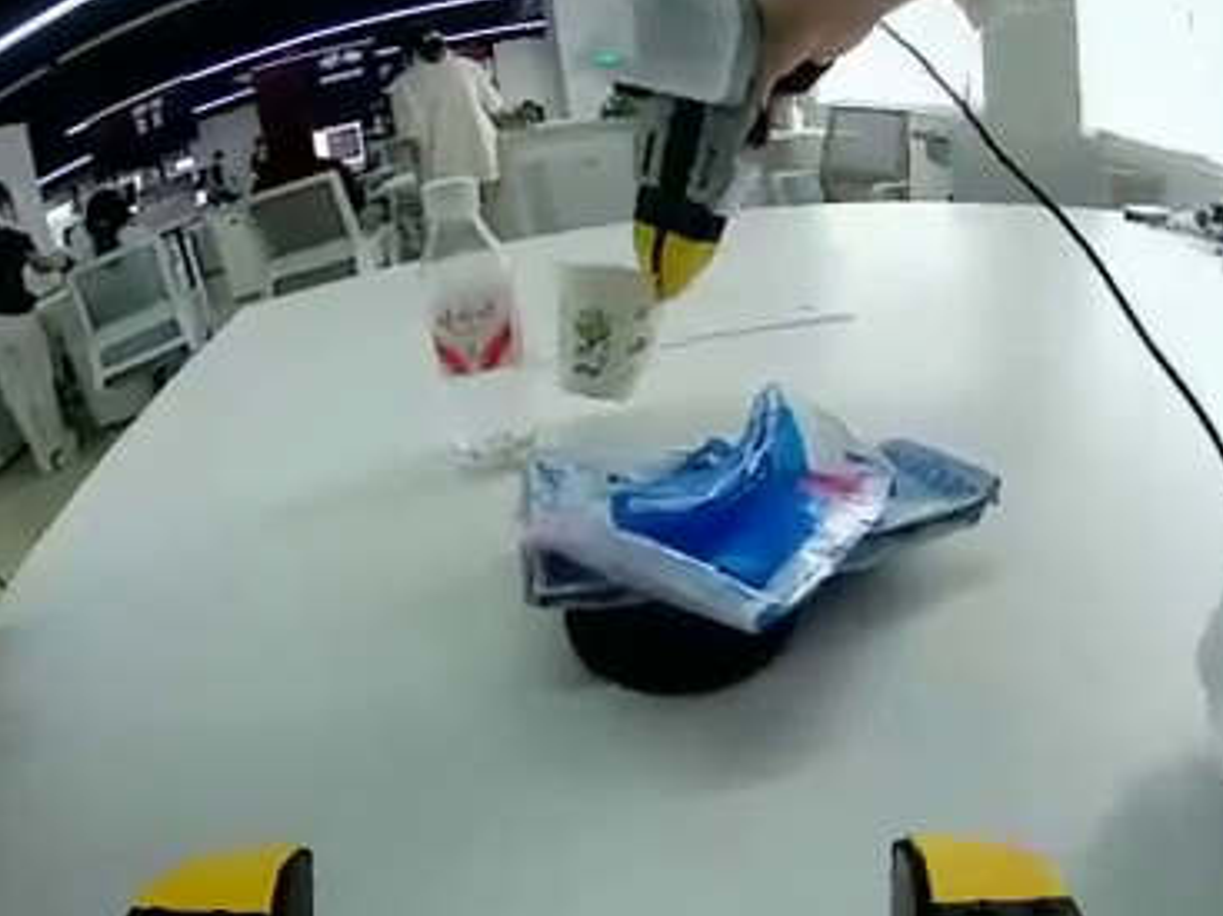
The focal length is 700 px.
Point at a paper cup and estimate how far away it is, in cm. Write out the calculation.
Pixel: (604, 301)
Edges: (561, 331), (654, 331)
Span in pixels = 654 - 561 = 93 px
Physical span ≈ 5.5 cm
Depth = focal length · physical span / span in pixels = 700 · 5.5 / 93 = 41.4 cm
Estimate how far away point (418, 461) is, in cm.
45.5
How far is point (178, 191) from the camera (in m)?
2.72
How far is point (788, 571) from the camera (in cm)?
23.0
